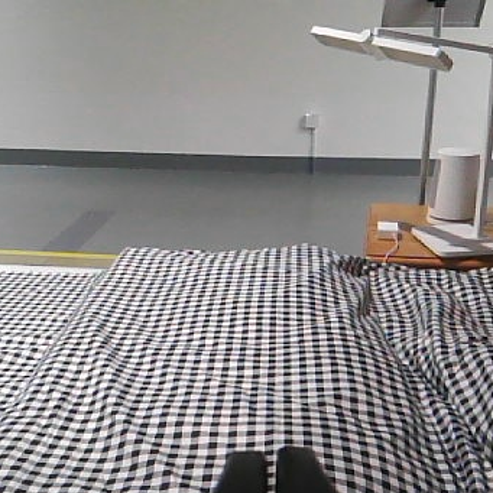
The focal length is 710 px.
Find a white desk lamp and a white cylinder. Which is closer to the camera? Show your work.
White desk lamp: pixel (414, 52), depth ≈ 140.2 cm
White cylinder: pixel (456, 184), depth ≈ 186.4 cm
Depths: 140.2 < 186.4
Closer: white desk lamp
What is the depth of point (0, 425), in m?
0.869
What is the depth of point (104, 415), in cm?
87.0
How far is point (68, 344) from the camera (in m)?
1.066
